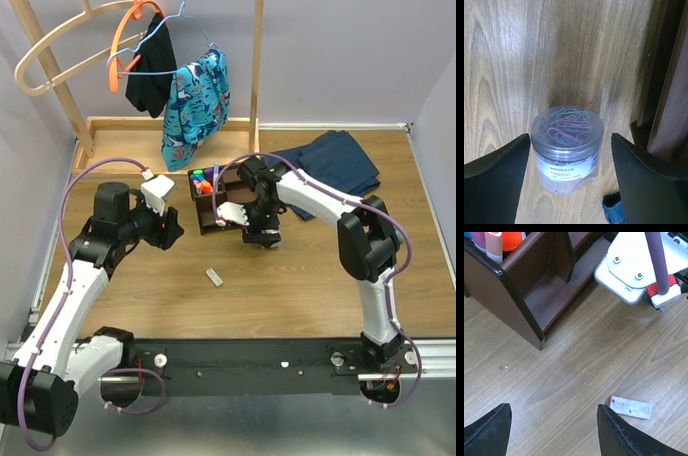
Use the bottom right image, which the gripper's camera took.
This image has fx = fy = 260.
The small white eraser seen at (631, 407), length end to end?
~6.0 cm.
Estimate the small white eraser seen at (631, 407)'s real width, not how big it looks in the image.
~2.1 cm.
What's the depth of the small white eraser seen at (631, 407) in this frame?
~32.5 cm.
